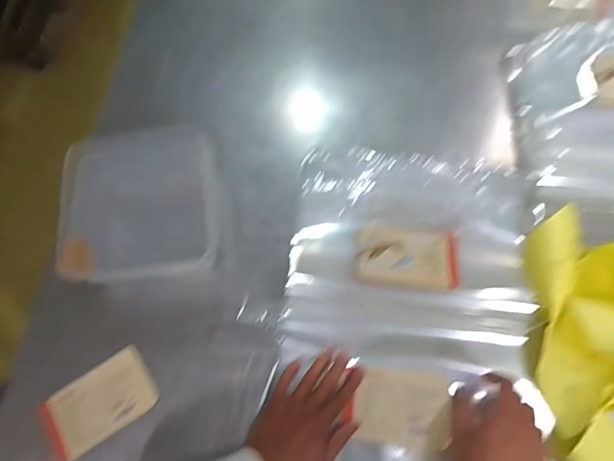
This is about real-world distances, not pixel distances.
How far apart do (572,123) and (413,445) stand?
519 millimetres

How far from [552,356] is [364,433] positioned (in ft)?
0.817

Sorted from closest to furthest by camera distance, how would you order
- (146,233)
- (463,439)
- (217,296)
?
(463,439) < (217,296) < (146,233)

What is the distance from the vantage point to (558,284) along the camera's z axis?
0.544 m

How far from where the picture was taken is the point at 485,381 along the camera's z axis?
528mm

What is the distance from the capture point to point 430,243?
590 mm

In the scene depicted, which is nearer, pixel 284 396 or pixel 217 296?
pixel 284 396

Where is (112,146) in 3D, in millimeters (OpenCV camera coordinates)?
(-280, -120, 615)

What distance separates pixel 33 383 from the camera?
0.555 meters

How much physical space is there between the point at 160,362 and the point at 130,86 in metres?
0.457

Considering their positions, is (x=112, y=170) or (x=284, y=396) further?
(x=112, y=170)

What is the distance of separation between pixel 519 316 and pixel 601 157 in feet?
1.043

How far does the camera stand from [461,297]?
541mm

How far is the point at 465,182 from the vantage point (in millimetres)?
609

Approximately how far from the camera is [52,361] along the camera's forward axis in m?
0.559

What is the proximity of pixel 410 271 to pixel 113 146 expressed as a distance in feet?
1.486

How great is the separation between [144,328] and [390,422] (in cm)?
34.7

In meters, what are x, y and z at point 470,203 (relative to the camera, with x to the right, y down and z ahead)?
(0.233, -0.039, 0.612)

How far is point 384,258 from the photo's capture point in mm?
570

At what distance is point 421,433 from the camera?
512 mm

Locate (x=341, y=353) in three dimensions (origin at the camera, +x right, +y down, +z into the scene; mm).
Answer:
(46, 161, 558)

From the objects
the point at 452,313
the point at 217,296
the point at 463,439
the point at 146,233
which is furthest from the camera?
the point at 146,233

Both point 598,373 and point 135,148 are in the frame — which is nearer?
point 598,373
